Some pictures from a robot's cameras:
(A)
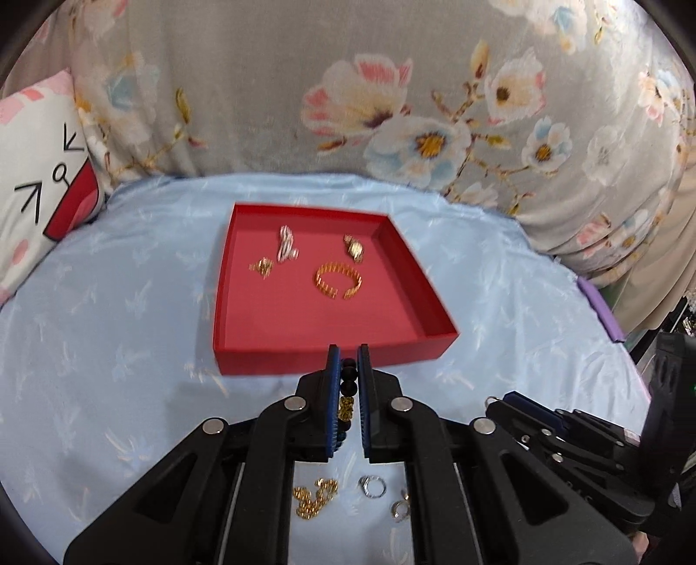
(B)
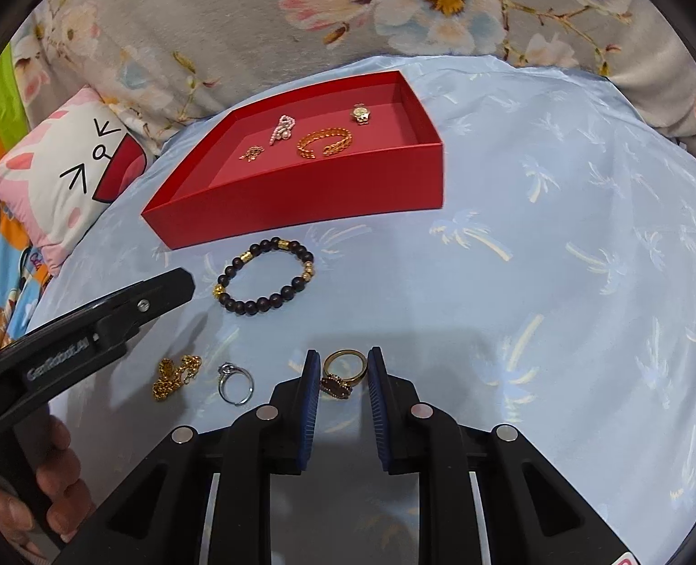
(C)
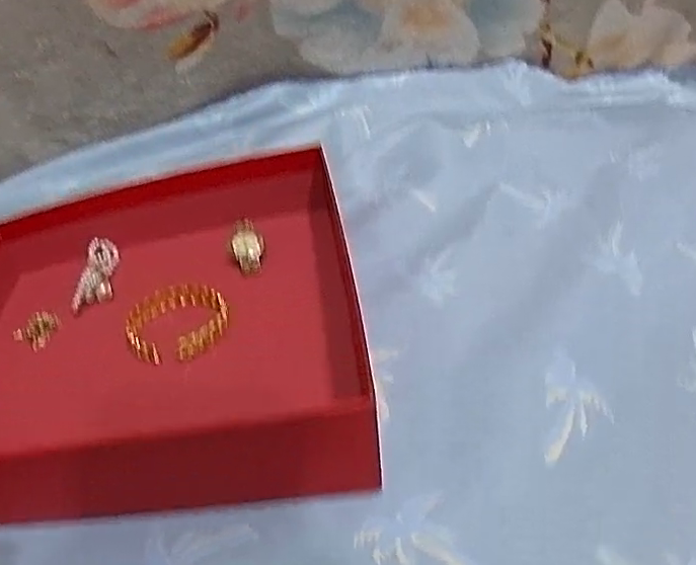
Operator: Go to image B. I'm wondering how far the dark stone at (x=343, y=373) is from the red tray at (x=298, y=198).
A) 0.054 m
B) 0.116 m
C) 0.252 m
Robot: B
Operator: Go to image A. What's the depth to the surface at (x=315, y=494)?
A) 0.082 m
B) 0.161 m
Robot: B
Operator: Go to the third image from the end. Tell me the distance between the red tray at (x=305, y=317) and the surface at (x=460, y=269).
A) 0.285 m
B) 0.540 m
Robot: A
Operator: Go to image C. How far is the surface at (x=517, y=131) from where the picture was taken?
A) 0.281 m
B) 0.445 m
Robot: B
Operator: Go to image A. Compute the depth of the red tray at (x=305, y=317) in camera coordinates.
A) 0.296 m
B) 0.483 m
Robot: A
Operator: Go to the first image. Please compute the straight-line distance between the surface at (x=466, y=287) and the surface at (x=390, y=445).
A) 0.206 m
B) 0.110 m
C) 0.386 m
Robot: C
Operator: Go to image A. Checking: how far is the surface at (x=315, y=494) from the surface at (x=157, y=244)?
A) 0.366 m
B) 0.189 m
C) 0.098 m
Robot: A
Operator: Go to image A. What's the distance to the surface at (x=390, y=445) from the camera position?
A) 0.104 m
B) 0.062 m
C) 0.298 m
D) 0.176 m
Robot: B
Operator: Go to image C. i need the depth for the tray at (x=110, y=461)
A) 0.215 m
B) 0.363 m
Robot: A
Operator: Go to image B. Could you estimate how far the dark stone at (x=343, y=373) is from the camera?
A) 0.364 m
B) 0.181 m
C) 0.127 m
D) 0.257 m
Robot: C
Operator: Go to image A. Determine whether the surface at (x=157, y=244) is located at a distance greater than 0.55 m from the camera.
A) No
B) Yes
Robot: A
